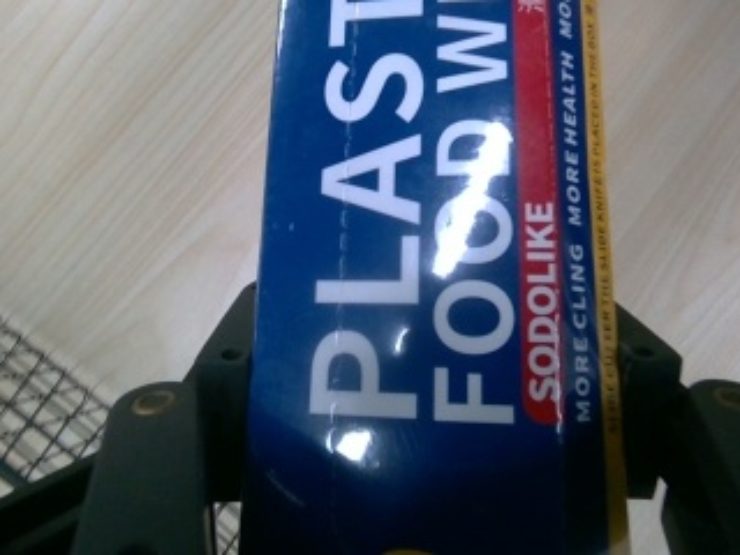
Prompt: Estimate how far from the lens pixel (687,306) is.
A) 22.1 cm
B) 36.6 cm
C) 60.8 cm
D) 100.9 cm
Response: A

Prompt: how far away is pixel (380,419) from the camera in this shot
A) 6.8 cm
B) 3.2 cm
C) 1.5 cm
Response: A

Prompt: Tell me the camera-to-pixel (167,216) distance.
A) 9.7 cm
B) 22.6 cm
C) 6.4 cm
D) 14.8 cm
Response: B

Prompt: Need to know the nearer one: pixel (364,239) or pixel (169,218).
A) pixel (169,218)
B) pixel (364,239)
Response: B

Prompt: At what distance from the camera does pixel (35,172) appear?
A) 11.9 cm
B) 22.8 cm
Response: B

